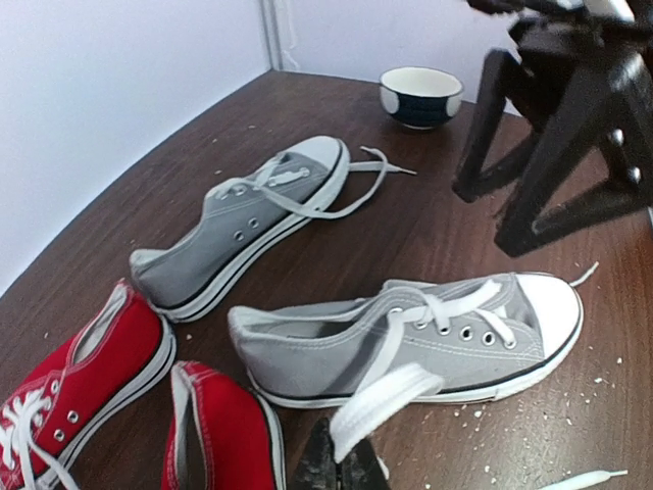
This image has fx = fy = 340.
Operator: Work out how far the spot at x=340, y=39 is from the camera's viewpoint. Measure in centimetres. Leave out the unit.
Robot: 59.0
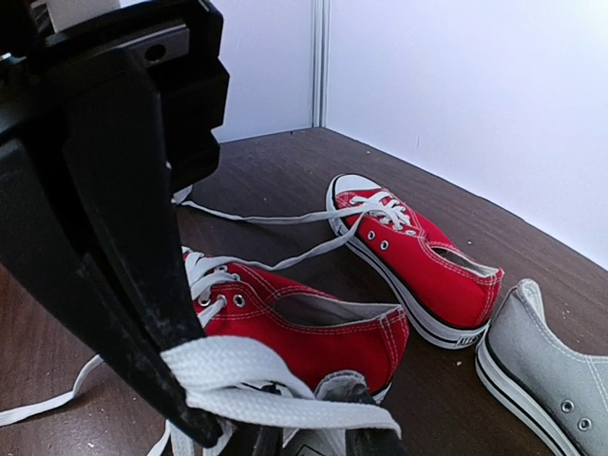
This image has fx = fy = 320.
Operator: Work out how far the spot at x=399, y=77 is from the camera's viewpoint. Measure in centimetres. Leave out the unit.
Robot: 56.2
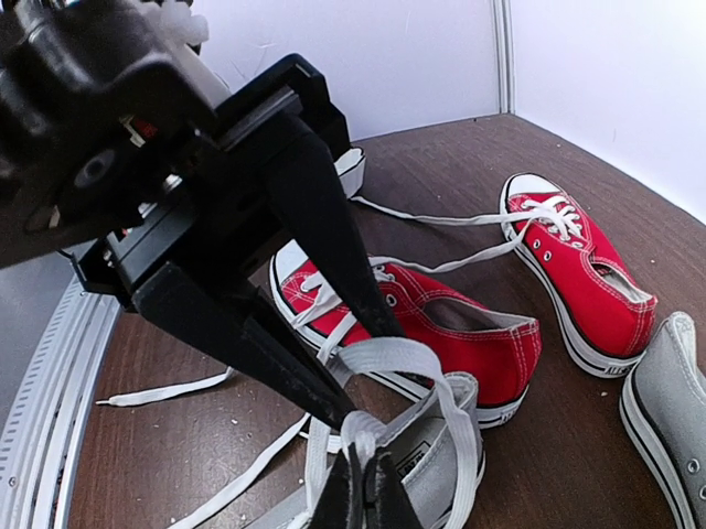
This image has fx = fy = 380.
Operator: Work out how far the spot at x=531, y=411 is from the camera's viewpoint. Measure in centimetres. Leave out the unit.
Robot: 21.9
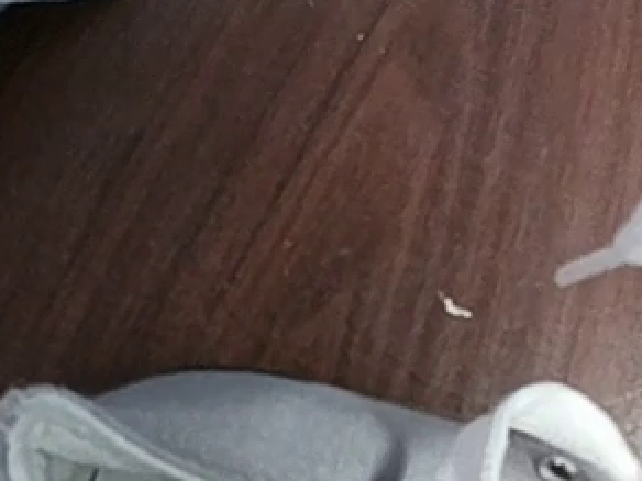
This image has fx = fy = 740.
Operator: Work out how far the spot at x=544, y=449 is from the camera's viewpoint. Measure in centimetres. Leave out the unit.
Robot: 10.7
